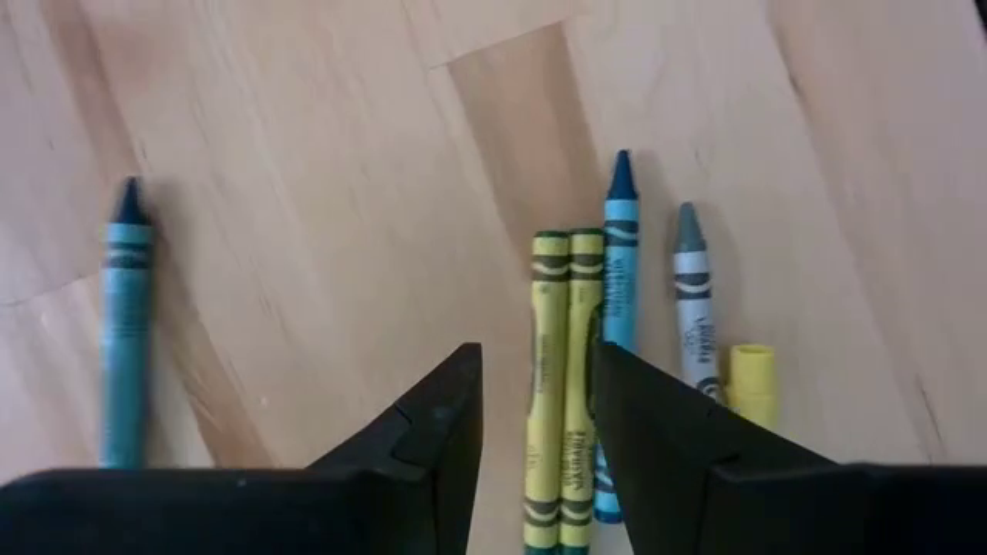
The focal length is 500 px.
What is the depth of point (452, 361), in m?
0.093
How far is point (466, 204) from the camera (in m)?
0.128
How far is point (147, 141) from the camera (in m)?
0.128
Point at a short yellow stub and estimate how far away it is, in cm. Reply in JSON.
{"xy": [753, 380], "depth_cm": 12.1}
